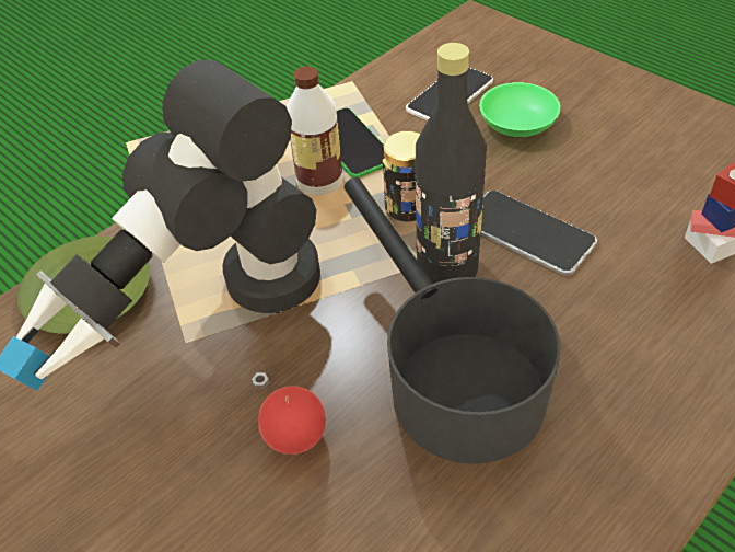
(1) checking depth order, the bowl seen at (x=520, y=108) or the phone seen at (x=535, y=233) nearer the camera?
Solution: the phone
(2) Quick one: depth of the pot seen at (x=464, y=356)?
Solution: 88 centimetres
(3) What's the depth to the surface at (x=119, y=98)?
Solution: 275 centimetres
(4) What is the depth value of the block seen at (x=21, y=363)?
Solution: 76 centimetres
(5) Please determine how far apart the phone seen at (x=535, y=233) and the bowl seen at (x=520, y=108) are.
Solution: 27 centimetres
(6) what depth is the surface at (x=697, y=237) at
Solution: 97 centimetres
